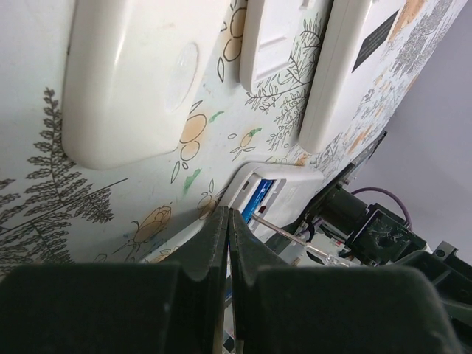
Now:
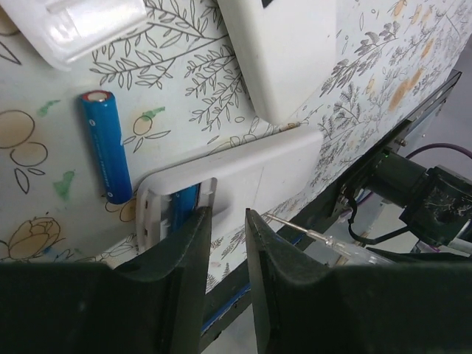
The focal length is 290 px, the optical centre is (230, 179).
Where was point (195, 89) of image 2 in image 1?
[279, 118]
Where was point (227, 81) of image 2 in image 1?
[294, 115]
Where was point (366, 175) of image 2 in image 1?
[321, 205]
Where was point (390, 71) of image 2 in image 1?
[359, 123]
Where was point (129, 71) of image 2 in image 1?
[260, 97]
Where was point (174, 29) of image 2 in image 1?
[291, 73]
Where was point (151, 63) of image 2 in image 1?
[271, 94]
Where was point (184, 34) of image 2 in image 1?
[293, 77]
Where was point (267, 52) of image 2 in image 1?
[338, 102]
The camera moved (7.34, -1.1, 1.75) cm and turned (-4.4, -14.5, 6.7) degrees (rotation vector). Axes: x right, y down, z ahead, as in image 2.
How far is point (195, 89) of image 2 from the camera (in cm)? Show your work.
In image 1: (279, 118)
Lens distortion: small
Corrected for the turn = (279, 118) rotated by (4.4, 14.5, -6.7) degrees = (352, 78)
Shift in x = 352 - 195 = 157 px
Pixels from centre = 352 - 230 = 122 px
Depth = (focal length * move right - pixels from centre * move ahead) / shift = (290 * 7.34 - 122 * 1.75) / 157 = (2128.6 - 213.5) / 157 = 1915.1 / 157 = 12.2 cm
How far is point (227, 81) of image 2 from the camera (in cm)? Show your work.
In image 1: (294, 115)
Lens distortion: small
Corrected for the turn = (294, 115) rotated by (4.4, 14.5, -6.7) degrees = (369, 71)
Shift in x = 369 - 227 = 142 px
Pixels from centre = 369 - 230 = 139 px
Depth = (focal length * move right - pixels from centre * move ahead) / shift = (290 * 7.34 - 139 * 1.75) / 142 = (2128.6 - 243.25) / 142 = 1885.35 / 142 = 13.3 cm
